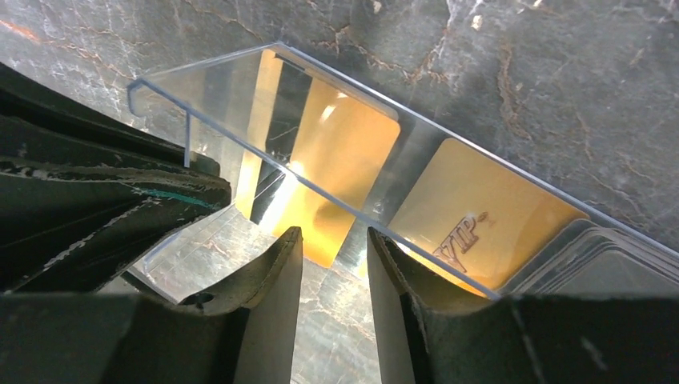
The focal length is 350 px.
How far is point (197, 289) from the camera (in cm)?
27.2
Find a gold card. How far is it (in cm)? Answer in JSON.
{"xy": [477, 215], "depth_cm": 12.7}
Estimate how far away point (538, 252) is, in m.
0.123
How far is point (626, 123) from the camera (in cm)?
9.9
